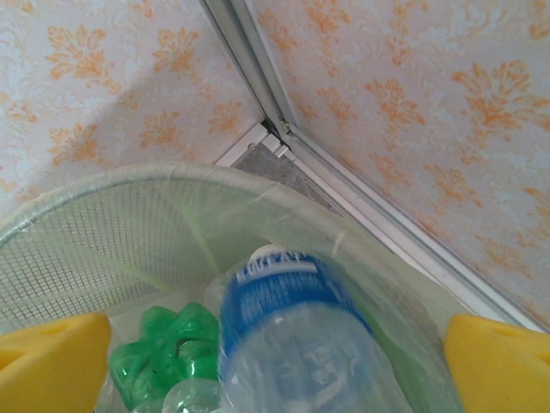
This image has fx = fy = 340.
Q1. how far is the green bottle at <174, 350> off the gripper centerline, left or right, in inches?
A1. The left-right offset of the green bottle at <174, 350> with respect to the end effector is 2.2 in to the left.

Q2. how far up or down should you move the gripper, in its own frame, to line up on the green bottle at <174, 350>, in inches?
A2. For the arm to point straight at the green bottle at <174, 350>, its up/down shift in gripper coordinates is 2.9 in down.

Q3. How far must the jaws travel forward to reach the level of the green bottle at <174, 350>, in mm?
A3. Along the tool axis, the green bottle at <174, 350> sits beyond the tool tip by 55 mm.

